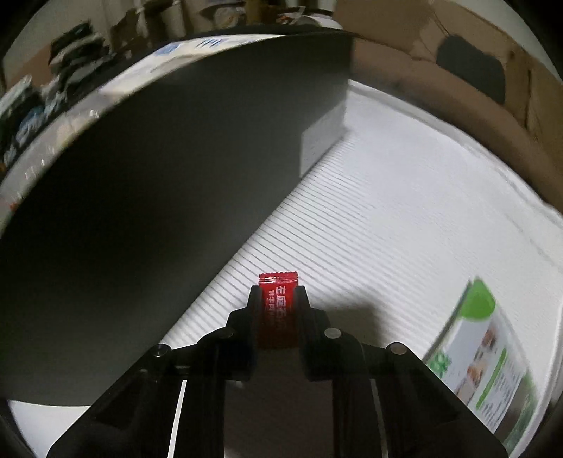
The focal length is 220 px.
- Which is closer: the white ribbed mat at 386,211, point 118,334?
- point 118,334
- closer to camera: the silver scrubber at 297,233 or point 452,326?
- I don't see a silver scrubber.
